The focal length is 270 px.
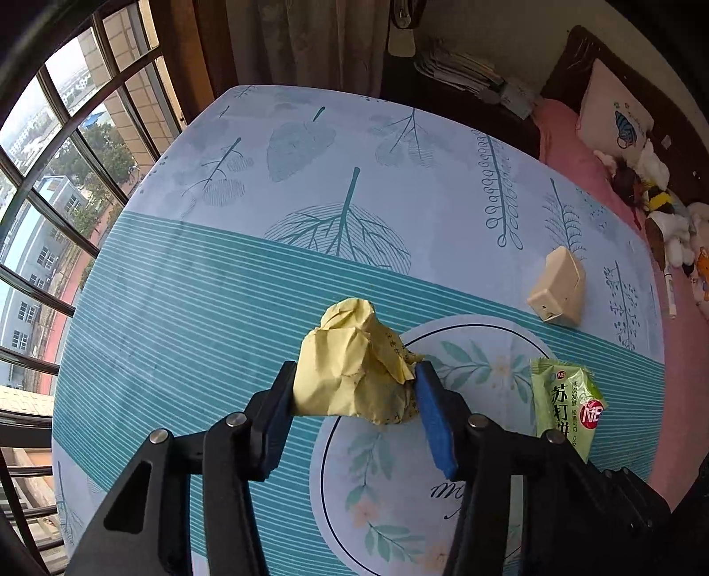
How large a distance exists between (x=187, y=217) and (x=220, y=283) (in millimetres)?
66

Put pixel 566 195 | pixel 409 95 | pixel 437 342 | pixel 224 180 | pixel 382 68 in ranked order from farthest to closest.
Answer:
pixel 409 95 > pixel 382 68 > pixel 566 195 > pixel 224 180 > pixel 437 342

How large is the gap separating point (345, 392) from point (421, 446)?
0.074 meters

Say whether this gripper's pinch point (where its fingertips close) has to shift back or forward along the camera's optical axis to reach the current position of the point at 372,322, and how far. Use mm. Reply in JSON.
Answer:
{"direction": "back", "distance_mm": 28}

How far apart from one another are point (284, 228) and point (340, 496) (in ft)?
0.537

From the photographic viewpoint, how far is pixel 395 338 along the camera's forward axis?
0.112 meters

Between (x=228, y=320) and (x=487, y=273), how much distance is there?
0.168m

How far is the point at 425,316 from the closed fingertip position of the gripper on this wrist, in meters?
0.056

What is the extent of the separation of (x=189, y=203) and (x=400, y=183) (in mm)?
161

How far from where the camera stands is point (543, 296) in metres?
0.149

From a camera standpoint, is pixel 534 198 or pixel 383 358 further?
pixel 534 198

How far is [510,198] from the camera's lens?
0.654ft

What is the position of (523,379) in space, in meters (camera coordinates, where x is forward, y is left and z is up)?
(0.147, -0.110, -0.052)

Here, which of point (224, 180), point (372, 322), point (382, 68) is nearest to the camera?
point (372, 322)

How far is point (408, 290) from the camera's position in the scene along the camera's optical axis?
0.161 m

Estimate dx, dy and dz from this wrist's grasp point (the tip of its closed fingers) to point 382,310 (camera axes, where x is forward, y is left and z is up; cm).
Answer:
(2.5, -1.6, 2.8)

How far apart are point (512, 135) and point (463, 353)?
83.2 centimetres

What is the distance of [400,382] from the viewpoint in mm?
105

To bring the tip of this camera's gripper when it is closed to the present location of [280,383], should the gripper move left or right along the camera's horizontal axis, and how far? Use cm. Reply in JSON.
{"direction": "left", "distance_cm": 2.7}

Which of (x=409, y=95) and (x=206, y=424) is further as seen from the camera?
(x=409, y=95)

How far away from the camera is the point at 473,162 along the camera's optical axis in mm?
210

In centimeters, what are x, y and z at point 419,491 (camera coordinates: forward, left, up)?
(12.1, -3.7, -10.7)

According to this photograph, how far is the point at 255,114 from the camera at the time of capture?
21.2 centimetres

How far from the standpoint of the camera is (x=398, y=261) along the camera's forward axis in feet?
0.547

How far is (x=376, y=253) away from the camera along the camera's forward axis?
0.549 feet

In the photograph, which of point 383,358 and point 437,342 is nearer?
point 383,358

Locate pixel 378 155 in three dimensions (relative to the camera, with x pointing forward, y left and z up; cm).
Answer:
(19.9, -2.0, 11.7)
